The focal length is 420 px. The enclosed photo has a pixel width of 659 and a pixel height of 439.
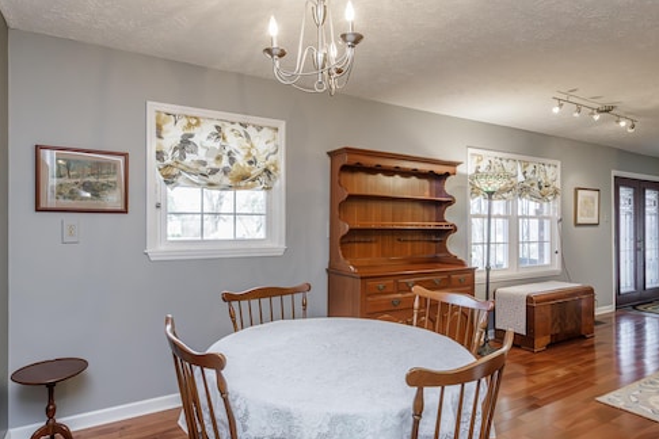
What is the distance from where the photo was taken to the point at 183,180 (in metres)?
2.98

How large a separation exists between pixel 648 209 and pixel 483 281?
4.34 m

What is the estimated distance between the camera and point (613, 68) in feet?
10.5

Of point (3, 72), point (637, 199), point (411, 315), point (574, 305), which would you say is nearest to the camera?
point (3, 72)

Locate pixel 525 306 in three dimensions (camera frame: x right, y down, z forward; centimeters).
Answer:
(198, 89, 434)

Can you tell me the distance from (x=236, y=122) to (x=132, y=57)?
812 millimetres

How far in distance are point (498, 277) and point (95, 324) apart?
163 inches

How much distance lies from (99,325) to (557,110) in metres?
4.19

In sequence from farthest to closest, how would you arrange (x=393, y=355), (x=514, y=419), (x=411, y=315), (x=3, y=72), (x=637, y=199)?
(x=637, y=199)
(x=411, y=315)
(x=514, y=419)
(x=3, y=72)
(x=393, y=355)

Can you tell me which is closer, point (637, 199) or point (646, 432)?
point (646, 432)

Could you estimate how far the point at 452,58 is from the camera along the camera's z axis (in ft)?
9.82

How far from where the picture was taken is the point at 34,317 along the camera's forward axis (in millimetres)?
2476

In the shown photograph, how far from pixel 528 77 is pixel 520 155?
6.49ft

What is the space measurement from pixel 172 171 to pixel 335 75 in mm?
1582

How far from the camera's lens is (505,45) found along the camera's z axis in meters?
2.78

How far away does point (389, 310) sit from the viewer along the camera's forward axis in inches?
135

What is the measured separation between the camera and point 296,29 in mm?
2489

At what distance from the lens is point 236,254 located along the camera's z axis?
3.18 metres

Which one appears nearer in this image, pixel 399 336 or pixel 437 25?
pixel 399 336

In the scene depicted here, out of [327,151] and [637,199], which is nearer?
[327,151]

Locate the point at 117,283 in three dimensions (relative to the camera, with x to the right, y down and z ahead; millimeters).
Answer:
(-1404, 426, 2742)

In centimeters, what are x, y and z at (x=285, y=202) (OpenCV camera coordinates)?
(-36, -14, 341)

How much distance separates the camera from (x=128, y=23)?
2.41 m
